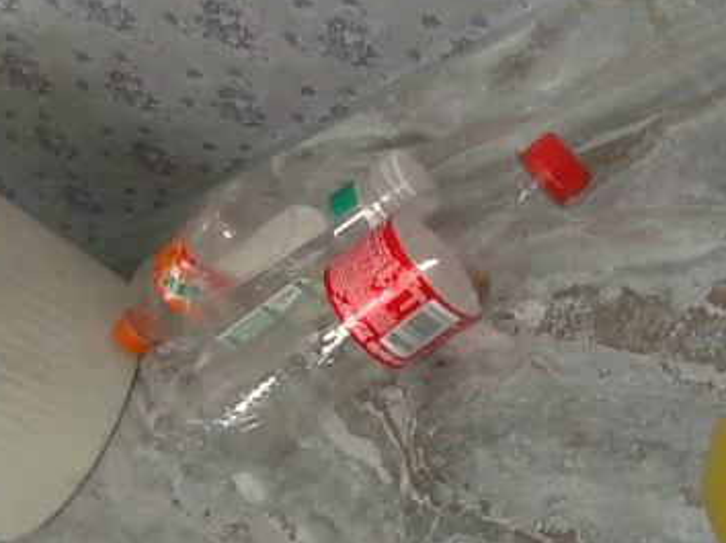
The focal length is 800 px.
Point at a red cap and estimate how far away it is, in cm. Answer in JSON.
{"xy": [550, 160], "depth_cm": 34.8}
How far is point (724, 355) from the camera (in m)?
0.293
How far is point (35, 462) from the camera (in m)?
0.537
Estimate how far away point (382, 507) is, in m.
0.367
